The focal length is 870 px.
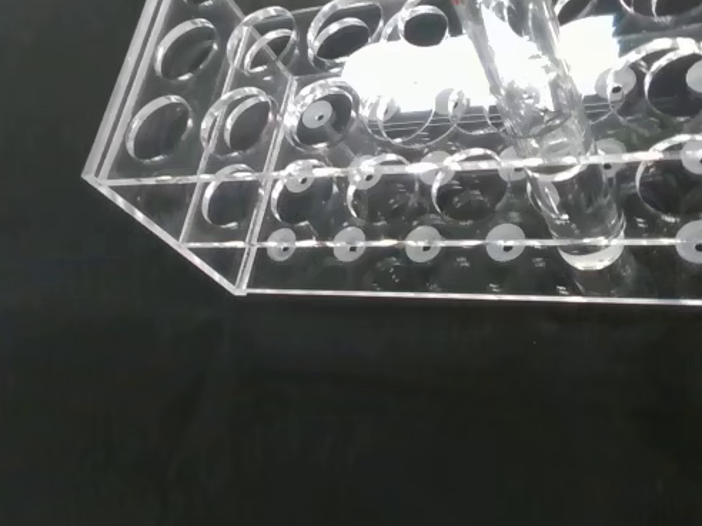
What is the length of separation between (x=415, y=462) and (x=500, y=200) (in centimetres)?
7.3

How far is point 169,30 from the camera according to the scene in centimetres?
23.7

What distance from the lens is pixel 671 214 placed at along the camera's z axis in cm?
21.8

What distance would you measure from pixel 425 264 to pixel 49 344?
0.458ft

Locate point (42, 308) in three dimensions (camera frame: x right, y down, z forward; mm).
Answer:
(-111, 16, 311)

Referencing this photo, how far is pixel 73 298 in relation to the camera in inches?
12.06

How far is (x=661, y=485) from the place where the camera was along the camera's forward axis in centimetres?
20.1

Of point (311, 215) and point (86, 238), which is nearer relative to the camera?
point (311, 215)

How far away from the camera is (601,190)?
0.677ft

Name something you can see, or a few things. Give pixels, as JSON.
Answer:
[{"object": "clear test tube", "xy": [540, 106]}]

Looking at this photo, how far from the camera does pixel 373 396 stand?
0.240 m

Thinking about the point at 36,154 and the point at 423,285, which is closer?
the point at 423,285

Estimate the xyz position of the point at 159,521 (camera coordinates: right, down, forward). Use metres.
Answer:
(-0.055, 0.074, 0.252)

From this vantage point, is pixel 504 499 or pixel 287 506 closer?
pixel 504 499

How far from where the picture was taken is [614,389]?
215 mm

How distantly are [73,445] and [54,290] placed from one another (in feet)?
0.206

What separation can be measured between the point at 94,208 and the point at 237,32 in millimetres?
108

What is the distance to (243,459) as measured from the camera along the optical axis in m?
0.249
